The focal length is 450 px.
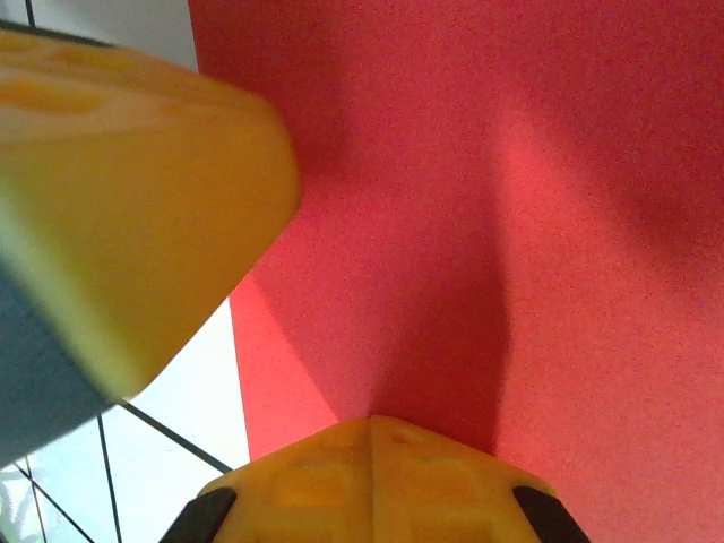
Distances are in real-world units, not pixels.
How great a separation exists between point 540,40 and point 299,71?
42 mm

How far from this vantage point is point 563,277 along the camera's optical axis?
0.213 feet

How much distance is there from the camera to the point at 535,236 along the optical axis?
66 millimetres

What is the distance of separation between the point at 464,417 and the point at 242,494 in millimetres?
40

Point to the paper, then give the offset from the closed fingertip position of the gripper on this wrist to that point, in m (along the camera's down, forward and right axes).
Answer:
[509, 170], offset (-0.050, -0.027, 0.020)

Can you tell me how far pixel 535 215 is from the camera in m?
0.065

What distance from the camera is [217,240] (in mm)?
59

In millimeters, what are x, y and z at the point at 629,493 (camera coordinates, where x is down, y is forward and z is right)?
(33, 67, 41)

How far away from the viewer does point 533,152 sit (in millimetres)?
63

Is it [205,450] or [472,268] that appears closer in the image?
[472,268]

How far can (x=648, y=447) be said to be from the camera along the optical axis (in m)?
0.064

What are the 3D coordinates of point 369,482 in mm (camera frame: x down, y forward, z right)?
(30, 65, 1)

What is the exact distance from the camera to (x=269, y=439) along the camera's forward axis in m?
0.114

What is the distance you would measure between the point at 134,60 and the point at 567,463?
94 millimetres

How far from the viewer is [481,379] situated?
0.077 meters

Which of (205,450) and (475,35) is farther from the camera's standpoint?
(205,450)

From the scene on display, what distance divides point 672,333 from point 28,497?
344 millimetres
